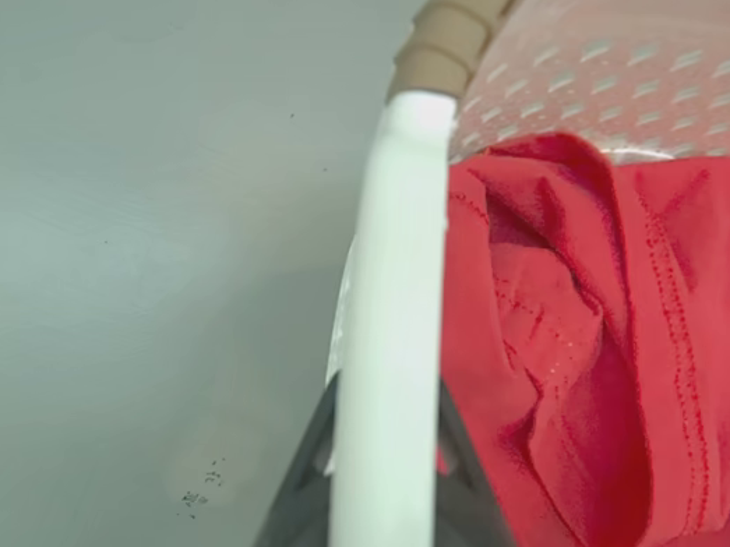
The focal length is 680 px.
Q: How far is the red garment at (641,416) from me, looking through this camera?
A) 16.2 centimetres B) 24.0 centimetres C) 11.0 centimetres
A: A
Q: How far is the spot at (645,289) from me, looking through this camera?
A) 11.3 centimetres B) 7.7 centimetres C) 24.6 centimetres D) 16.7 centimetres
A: D
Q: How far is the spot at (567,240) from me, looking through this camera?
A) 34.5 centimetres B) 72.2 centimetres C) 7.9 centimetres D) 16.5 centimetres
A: D
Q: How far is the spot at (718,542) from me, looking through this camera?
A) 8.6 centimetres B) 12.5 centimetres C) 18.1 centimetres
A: C
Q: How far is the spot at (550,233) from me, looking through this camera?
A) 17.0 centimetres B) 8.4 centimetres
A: A
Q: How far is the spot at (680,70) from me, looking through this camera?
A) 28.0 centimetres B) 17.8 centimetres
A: B
